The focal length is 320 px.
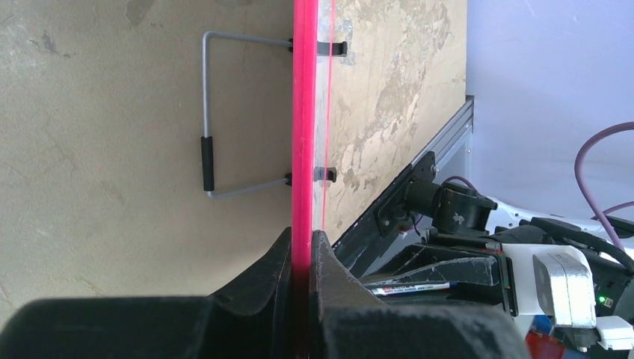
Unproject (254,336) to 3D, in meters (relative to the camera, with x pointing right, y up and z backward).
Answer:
(-0.010, -0.023, -0.048)

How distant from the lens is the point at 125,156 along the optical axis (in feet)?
0.839

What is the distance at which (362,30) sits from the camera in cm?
41.6

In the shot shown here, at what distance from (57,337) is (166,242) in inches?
11.74

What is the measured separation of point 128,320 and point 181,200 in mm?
291

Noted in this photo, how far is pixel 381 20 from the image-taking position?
437 mm

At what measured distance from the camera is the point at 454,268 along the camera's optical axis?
0.271 meters

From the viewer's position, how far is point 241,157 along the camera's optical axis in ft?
1.099

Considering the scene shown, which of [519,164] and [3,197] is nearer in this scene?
[3,197]

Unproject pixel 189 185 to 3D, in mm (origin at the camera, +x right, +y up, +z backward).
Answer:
(-125, -3, -302)

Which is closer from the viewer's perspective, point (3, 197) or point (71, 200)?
point (3, 197)

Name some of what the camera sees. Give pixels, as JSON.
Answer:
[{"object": "grey wire stand", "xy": [209, 149]}]

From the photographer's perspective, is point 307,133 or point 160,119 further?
point 160,119

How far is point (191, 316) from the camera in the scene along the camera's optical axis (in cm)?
3.3

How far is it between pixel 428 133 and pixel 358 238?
25.8cm

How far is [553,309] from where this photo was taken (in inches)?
8.64

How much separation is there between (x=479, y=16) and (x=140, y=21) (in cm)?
61.7

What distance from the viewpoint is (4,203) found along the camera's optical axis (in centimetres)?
21.1
